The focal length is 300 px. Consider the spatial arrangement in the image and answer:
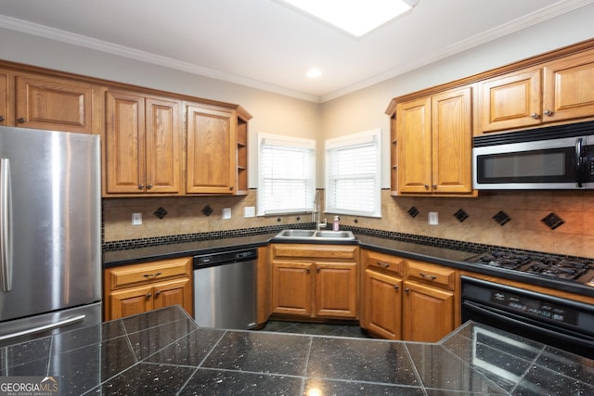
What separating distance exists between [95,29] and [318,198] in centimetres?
277

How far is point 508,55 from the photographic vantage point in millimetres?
2426

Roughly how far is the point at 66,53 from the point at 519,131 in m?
3.57

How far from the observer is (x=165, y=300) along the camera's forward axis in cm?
248

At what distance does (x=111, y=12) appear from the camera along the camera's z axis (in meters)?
2.19

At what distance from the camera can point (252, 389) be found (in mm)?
751

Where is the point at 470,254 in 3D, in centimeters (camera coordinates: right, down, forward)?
(139, 45, 243)

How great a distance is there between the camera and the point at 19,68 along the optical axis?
2.09 m

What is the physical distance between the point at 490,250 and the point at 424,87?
1640 millimetres

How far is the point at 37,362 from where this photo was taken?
87 centimetres

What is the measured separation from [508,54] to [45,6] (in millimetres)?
3482

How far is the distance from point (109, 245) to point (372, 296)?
244 cm

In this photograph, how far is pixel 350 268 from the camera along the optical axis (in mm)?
2998

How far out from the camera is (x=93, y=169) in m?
2.09

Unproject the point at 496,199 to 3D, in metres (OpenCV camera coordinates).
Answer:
(1.68, 0.02, 2.55)

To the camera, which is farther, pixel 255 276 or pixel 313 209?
pixel 313 209

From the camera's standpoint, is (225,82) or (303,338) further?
(225,82)

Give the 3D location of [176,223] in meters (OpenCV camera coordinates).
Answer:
(-1.23, 0.26, 3.09)

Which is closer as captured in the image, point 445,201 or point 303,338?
point 303,338

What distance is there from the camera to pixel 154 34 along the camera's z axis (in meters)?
2.51

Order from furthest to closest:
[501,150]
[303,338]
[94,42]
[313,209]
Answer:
[313,209]
[94,42]
[501,150]
[303,338]

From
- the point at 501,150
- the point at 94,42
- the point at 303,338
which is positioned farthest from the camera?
the point at 94,42

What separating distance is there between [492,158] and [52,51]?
11.7ft
